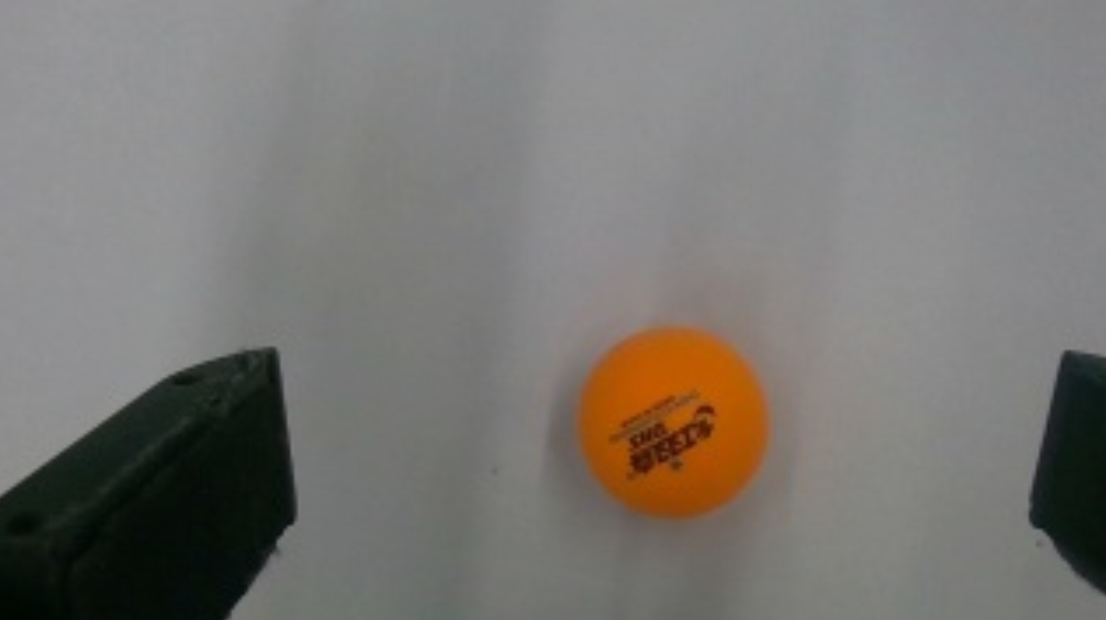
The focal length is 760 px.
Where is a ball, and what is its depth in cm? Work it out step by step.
Pixel: (677, 422)
Endpoints: (579, 422), (768, 422)
Size in pixels = 768 - 579 = 189 px
Physical size ≈ 3.8 cm
Depth = focal length * physical size / size in pixels = 760 * 3.8 / 189 = 15.3 cm
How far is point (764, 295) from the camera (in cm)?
18.3
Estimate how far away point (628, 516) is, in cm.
18.6
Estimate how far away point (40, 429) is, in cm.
21.2
